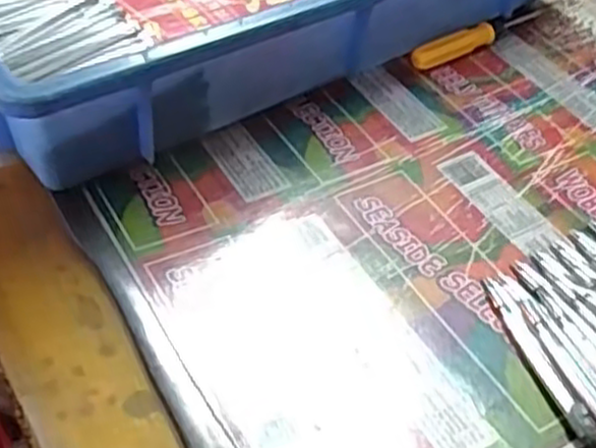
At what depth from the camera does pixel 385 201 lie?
0.441 meters

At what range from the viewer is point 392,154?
1.544 ft

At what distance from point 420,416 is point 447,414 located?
0.012 metres

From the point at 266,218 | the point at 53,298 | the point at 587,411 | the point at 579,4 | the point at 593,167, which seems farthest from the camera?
the point at 579,4

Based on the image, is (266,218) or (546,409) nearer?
(546,409)

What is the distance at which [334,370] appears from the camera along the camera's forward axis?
359 millimetres

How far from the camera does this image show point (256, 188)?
443mm

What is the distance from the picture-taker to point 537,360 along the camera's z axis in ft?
1.215

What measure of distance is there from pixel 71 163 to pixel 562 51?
352 millimetres

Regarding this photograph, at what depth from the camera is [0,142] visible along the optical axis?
0.404m

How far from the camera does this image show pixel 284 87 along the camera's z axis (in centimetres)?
46.4

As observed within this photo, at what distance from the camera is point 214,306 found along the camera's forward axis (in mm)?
381

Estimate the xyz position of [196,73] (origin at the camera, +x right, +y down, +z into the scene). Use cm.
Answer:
(-5.3, -7.8, 41.1)

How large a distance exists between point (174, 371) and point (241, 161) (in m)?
0.146

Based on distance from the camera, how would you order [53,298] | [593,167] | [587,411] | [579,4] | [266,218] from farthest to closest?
1. [579,4]
2. [593,167]
3. [266,218]
4. [53,298]
5. [587,411]

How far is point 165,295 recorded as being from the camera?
15.14 inches

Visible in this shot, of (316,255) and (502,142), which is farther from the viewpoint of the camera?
(502,142)

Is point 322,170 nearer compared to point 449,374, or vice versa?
point 449,374

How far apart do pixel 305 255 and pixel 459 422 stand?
113 mm

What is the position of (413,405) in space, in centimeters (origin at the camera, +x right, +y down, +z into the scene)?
(5.1, 8.0, 35.0)

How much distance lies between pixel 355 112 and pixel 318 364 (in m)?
0.195

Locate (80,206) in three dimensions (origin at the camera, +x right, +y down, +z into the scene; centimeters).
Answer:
(-11.4, -0.9, 41.7)

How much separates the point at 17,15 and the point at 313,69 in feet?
0.634
